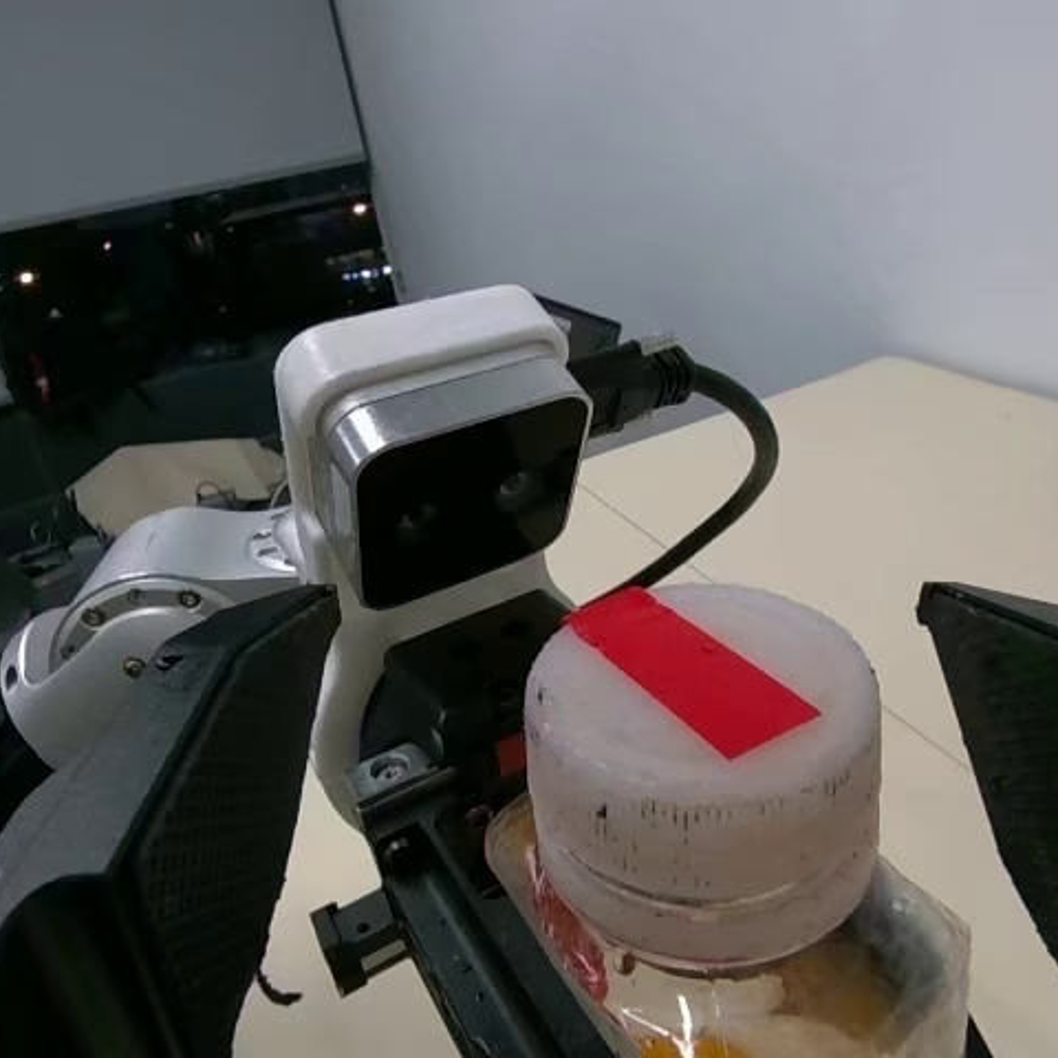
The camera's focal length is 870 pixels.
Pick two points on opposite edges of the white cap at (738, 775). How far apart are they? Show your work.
Physical size ≈ 3.5 cm
Endpoints: (531, 771), (879, 778)
Size in the image = sqrt((879 - 531)^2 + (778 - 771)^2) = 348 px
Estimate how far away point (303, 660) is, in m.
0.090
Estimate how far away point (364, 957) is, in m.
0.153
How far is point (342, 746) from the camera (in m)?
0.158
